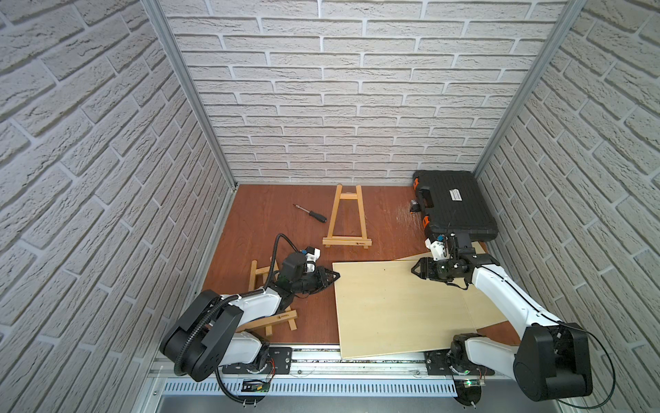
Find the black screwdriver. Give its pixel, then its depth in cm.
(320, 218), 109.0 cm
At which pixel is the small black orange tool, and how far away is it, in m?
(415, 207), 1.131 m
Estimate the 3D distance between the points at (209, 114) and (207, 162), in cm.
19.4
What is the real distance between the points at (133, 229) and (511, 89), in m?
1.302
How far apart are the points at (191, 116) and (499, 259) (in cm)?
134.0
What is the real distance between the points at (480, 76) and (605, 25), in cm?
30.3
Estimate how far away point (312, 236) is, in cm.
103.3
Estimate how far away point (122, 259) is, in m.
0.631
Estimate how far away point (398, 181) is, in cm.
127.3
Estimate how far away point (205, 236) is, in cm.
104.2
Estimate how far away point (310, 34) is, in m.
0.772
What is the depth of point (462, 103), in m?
0.960
